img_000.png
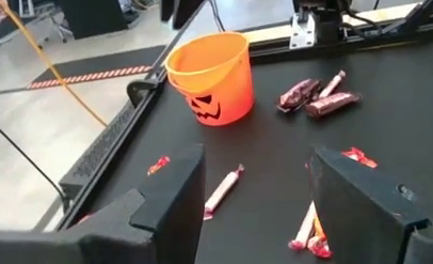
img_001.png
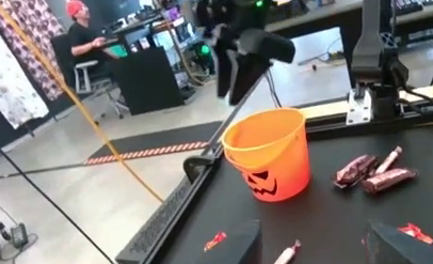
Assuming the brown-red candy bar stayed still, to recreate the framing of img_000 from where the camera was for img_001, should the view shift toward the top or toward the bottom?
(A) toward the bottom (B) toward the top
(A)
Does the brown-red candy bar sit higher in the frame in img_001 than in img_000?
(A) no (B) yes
(A)
